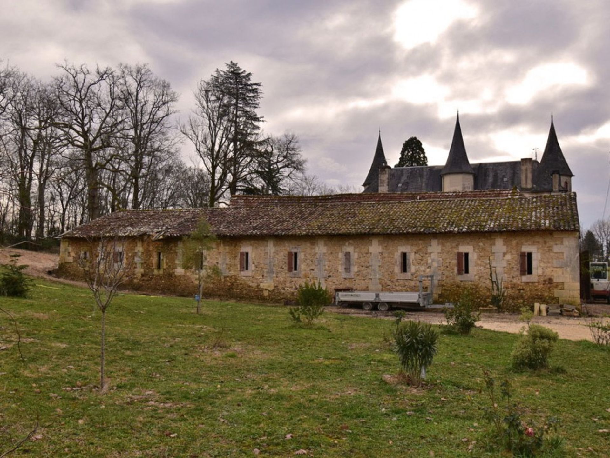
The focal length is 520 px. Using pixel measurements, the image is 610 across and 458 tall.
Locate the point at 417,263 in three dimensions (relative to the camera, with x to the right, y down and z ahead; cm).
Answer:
(489, 149, 2253)

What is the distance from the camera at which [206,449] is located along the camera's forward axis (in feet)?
18.5

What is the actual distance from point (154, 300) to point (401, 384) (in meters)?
13.5

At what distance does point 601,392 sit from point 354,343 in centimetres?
543

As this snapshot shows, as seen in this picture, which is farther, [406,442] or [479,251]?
[479,251]

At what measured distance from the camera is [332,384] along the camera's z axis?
8391mm

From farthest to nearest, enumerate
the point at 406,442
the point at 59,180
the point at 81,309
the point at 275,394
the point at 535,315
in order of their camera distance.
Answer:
the point at 535,315, the point at 81,309, the point at 275,394, the point at 406,442, the point at 59,180

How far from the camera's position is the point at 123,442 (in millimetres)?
5750

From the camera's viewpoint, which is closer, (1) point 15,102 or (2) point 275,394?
(2) point 275,394

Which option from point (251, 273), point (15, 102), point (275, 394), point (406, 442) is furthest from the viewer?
point (251, 273)

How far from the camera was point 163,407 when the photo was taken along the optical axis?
23.0ft

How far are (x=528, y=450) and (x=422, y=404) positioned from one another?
208 centimetres

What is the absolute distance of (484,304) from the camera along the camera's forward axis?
21422 millimetres

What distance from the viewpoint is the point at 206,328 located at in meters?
13.7

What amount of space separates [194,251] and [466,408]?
1254cm

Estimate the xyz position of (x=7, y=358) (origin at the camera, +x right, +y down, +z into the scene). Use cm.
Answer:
(-488, 213, 850)

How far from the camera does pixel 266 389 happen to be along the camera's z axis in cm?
800

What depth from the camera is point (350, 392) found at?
311 inches

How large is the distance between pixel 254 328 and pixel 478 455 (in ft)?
30.5

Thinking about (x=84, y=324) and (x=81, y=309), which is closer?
(x=84, y=324)

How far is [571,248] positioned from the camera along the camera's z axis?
20297 millimetres

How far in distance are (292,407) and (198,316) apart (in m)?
9.58

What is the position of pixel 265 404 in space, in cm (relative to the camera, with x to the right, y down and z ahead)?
(-55, 245, 723)
